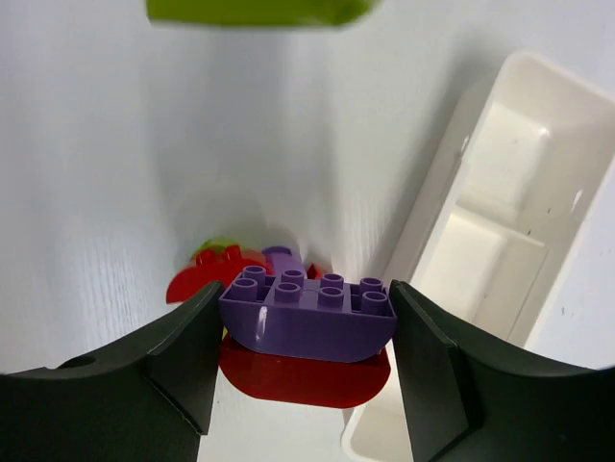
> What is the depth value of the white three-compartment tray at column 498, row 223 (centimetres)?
29.1
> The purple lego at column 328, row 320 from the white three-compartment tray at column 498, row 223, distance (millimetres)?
217
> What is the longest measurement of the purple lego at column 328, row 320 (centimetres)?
6.0
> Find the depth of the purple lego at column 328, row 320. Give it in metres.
0.128
